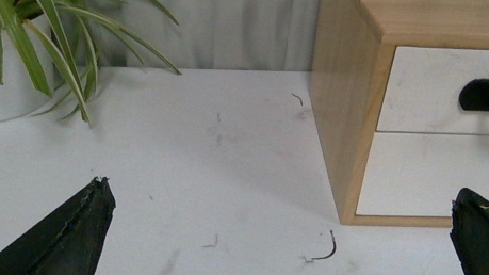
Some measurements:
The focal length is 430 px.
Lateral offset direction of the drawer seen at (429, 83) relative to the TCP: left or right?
right
